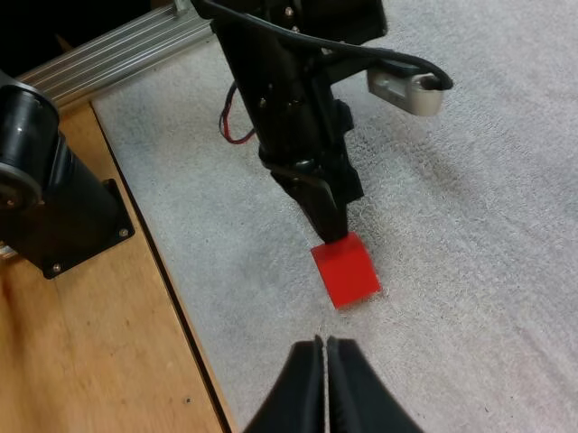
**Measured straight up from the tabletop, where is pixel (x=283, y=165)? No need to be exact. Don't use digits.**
five inches

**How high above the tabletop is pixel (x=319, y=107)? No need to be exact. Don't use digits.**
seven inches

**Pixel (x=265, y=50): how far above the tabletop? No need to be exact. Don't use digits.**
nine inches

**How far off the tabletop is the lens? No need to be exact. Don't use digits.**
sixteen inches

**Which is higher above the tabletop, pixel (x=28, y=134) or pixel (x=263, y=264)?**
pixel (x=28, y=134)

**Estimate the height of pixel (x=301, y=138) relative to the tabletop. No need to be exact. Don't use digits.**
six inches

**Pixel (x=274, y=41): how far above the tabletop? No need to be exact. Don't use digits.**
nine inches

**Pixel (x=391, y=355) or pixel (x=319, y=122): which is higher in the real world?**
pixel (x=319, y=122)

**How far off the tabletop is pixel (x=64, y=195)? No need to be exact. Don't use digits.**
four inches

